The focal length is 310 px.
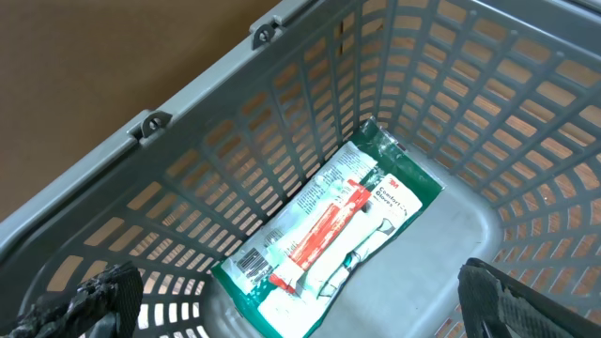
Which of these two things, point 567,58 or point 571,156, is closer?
point 567,58

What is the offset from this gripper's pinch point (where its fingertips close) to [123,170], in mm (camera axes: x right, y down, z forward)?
(-113, -33, 100)

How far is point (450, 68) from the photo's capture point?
0.290m

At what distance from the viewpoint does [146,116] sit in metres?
0.191

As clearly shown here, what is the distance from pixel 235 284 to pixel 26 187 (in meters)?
0.233

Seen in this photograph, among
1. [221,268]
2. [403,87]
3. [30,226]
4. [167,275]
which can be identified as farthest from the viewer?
[221,268]

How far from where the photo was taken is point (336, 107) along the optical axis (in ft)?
1.142

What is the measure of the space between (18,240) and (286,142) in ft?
0.720

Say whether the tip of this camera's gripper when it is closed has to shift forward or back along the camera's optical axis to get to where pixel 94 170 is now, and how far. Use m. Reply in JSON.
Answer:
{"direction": "forward", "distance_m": 0.088}

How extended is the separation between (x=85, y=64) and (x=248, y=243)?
253 mm

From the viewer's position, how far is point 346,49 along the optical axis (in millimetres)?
284

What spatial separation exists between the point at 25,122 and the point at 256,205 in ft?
0.737

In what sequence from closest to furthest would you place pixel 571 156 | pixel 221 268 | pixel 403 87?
pixel 571 156 → pixel 403 87 → pixel 221 268

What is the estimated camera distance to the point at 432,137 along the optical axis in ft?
1.240

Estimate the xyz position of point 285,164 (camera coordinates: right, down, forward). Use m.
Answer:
(-0.018, -0.006, 0.350)

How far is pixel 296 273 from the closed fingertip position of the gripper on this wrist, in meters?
0.262

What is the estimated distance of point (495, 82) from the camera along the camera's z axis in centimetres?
26.8

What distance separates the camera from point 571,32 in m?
0.206

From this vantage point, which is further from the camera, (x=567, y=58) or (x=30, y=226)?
(x=567, y=58)

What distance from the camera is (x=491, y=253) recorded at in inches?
14.17

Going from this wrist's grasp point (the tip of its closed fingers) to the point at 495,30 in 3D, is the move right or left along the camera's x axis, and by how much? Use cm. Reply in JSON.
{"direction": "right", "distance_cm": 15.4}

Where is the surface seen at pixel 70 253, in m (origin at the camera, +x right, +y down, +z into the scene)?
(-0.156, 0.057, 0.204)

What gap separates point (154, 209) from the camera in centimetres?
24.0

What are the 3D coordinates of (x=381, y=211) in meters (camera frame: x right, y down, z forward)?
(0.102, 0.053, 0.387)

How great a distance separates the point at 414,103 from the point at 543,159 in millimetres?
139

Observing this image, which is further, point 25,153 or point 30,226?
point 25,153

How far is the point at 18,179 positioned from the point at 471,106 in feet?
1.433
